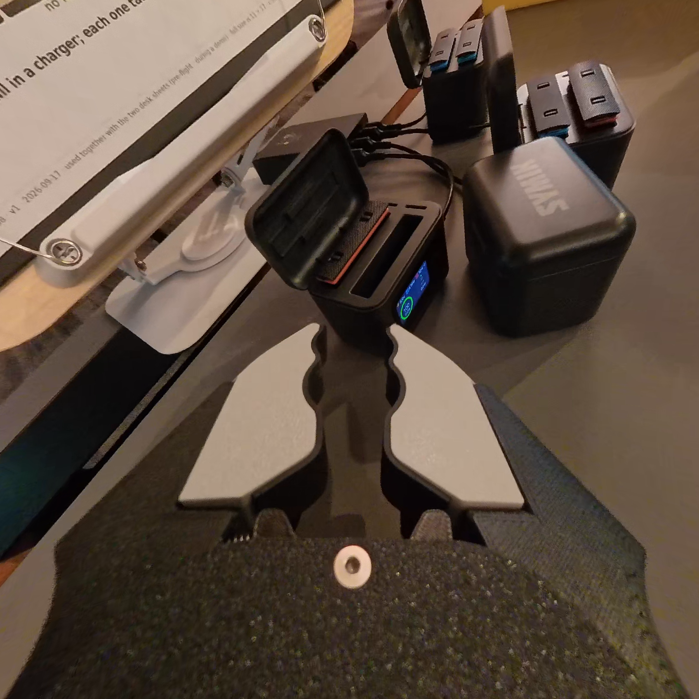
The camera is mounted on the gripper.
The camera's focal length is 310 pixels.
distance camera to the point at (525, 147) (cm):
14
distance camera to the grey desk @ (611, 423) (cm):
13
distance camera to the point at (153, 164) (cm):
15
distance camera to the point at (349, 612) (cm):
4
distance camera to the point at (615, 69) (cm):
24
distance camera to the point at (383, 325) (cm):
15
